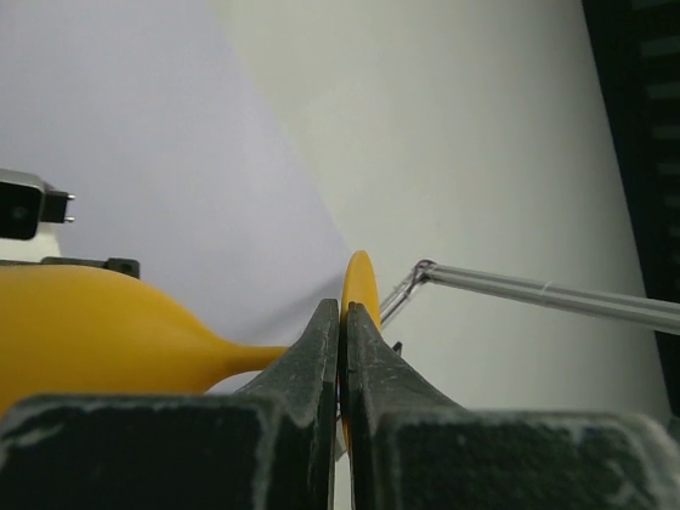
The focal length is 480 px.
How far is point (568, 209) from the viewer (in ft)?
5.53

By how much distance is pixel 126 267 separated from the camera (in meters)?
0.33

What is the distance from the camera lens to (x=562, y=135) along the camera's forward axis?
1.61m

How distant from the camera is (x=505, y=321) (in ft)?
4.88

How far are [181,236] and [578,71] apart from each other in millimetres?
1509

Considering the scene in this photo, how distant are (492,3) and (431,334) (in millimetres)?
934

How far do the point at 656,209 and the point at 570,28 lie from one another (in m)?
0.99

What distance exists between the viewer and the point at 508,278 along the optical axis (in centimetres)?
82.6

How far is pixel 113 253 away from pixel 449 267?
2.003ft

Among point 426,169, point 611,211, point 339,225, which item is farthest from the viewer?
point 611,211

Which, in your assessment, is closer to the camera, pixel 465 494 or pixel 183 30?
pixel 465 494

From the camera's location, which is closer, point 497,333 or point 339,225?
point 339,225

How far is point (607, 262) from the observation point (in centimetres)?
193.4

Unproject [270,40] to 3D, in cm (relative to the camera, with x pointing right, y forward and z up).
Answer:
(-13.2, 89.9, 40.7)

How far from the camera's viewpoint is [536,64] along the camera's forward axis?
146.6 cm

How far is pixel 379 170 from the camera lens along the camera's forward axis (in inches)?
43.73

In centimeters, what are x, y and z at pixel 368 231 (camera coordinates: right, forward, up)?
(6.7, 111.0, 5.5)

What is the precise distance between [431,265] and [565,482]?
0.97 meters

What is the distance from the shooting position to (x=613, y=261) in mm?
1976

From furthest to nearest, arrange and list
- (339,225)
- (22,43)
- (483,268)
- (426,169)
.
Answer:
(483,268), (426,169), (339,225), (22,43)

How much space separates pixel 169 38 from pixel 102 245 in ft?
1.15

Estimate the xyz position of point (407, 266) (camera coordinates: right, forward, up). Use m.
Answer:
(0.171, 1.202, -0.029)

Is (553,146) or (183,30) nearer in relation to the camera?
(183,30)
